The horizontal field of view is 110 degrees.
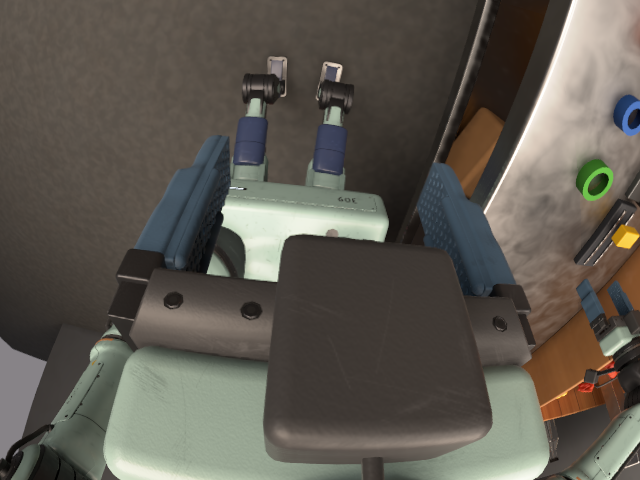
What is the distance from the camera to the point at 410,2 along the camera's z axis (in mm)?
916

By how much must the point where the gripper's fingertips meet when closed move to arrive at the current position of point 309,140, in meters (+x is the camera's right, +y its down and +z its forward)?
(-0.048, -0.379, 1.178)

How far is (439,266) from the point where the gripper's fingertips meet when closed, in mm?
107

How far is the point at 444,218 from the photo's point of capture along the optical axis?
0.13 meters

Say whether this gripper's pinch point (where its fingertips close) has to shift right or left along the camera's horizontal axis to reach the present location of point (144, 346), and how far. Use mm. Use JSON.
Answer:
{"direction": "left", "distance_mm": 43}

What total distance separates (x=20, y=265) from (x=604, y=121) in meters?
3.41

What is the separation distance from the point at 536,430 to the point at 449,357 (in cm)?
3.9

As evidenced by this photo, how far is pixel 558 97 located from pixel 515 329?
0.40m

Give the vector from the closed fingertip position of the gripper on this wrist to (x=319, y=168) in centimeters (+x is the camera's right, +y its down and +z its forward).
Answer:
(-0.6, -12.7, 57.4)

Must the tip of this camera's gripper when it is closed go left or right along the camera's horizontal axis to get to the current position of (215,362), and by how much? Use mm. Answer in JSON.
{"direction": "left", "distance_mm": 25}

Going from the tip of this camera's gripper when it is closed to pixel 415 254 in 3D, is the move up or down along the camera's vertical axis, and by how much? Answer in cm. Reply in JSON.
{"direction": "down", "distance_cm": 3.5}

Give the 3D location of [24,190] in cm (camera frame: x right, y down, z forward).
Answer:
(-183.2, -30.7, 147.0)

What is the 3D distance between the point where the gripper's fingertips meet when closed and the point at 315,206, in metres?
0.39

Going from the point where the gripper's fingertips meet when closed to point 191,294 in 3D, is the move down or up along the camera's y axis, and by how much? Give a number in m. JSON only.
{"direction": "down", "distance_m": 0.045}

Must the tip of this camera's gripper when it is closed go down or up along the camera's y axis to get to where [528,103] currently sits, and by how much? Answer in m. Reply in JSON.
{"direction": "up", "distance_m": 0.140}

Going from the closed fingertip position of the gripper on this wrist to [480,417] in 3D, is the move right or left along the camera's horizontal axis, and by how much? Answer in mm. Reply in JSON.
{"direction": "right", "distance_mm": 17}

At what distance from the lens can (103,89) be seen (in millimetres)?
1115

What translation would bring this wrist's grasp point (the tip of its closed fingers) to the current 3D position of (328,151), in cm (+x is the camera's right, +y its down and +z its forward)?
(1.4, -16.7, 57.7)

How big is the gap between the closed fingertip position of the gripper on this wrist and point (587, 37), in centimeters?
38.9

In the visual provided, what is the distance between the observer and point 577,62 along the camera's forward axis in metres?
0.28
